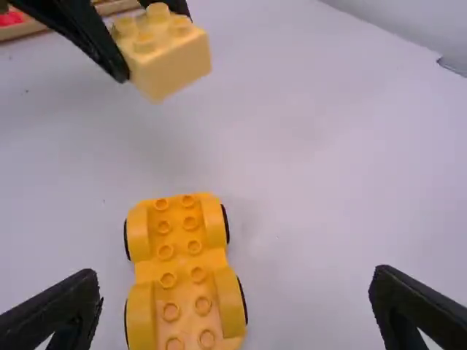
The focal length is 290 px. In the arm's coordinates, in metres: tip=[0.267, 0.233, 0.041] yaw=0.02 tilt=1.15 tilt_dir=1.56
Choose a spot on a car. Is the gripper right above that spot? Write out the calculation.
Car: at (185, 304)
Spot straight below the gripper: (230, 323)
Error right in the image ≈ -0.023 m
Error up in the image ≈ 0.010 m
Image right, in the arm's axes = (cos(yaw), sin(yaw)) = (cos(0.02), sin(0.02)) = (1.000, 0.020)
Image up, in the arm's axes = (-sin(yaw), cos(yaw)) = (-0.020, 1.000)
Move = error right · image right + error up · image up = -0.023 · (1.000, 0.020) + 0.010 · (-0.020, 1.000) = (-0.023, 0.010) m
Goal = tip + move = (0.267, 0.233) + (-0.023, 0.010) = (0.244, 0.243) m
Length of the move = √((-0.023)² + 0.010²) = 0.025 m
Lined up (within 0.02 m)? 0.025 ≥ 0.02, so no
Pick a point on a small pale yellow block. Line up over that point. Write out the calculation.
Small pale yellow block: at (164, 49)
Spot straight below the gripper: (230, 323)
Error right in the image ≈ -0.030 m
Error up in the image ≈ 0.075 m
Image right, in the arm's axes = (cos(yaw), sin(yaw)) = (cos(0.02), sin(0.02)) = (1.000, 0.020)
Image up, in the arm's axes = (-sin(yaw), cos(yaw)) = (-0.020, 1.000)
Move = error right · image right + error up · image up = -0.030 · (1.000, 0.020) + 0.075 · (-0.020, 1.000) = (-0.032, 0.074) m
Goal = tip + move = (0.267, 0.233) + (-0.032, 0.074) = (0.235, 0.307) m
Length of the move = √((-0.032)² + 0.074²) = 0.081 m
Lined up to begin with (within 0.02 m)? 0.081 ≥ 0.02, so no
